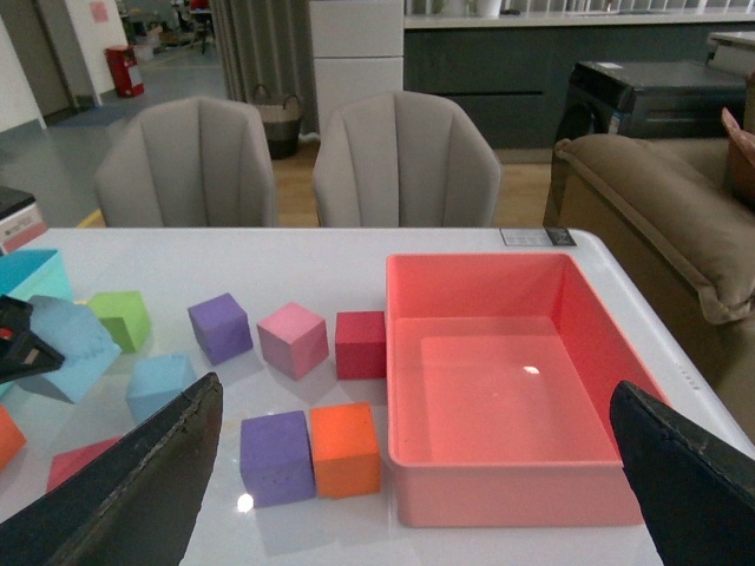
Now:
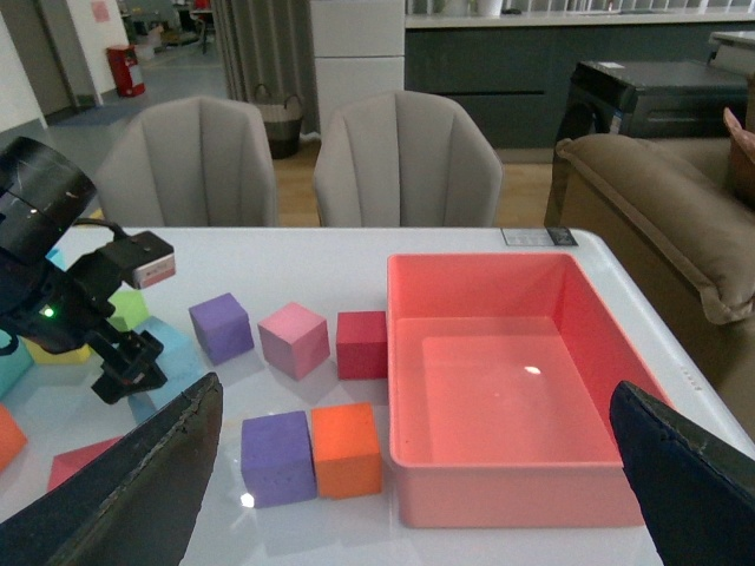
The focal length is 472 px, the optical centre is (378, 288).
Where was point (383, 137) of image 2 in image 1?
[382, 137]
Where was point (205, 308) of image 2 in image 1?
[204, 308]
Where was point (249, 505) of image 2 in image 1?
[248, 505]
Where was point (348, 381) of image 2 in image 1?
[347, 381]
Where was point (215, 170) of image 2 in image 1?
[214, 170]
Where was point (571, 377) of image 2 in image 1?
[570, 377]
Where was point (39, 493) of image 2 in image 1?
[38, 493]
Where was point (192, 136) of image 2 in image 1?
[191, 136]
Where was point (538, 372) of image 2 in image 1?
[537, 371]
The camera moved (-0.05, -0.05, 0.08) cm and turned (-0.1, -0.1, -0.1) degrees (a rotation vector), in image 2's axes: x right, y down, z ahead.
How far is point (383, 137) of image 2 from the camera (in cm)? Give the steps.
Same point in image 1: (382, 137)
Lens distortion: small
With the camera's turn undone = (382, 137) rotated by (0.1, 0.1, 0.1) degrees = (383, 136)
Parallax in y = 136 − 137 = -1 px, too small to triangulate
Depth by eye ≈ 108.0 cm
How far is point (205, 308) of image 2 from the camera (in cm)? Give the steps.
Same point in image 1: (204, 308)
Lens distortion: small
With the camera's turn undone = (204, 308) rotated by (0.1, 0.1, 0.1) degrees = (205, 307)
Parallax in y = 307 − 308 = -1 px, too small to triangulate
Depth by eye ≈ 60.5 cm
